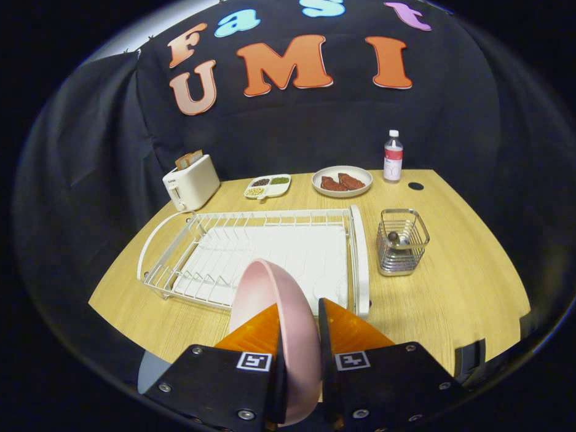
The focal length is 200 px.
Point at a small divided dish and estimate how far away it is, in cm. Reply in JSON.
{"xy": [268, 187], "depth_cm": 66.1}
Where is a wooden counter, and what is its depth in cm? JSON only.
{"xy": [457, 297], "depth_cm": 24.1}
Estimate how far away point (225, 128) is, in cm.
71.4
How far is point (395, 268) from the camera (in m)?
0.302
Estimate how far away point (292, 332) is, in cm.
8.8
